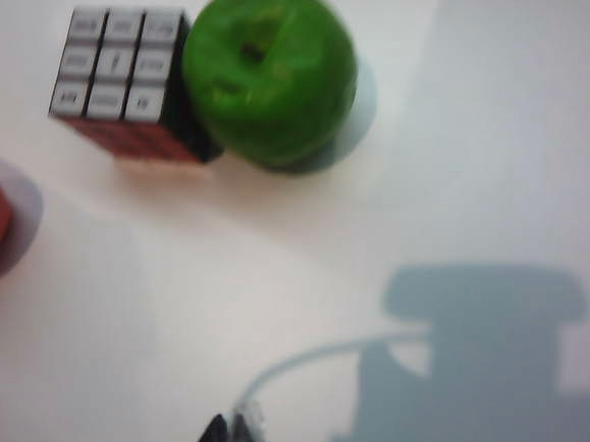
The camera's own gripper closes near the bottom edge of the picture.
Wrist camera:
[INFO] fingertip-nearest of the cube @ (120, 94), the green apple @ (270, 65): green apple
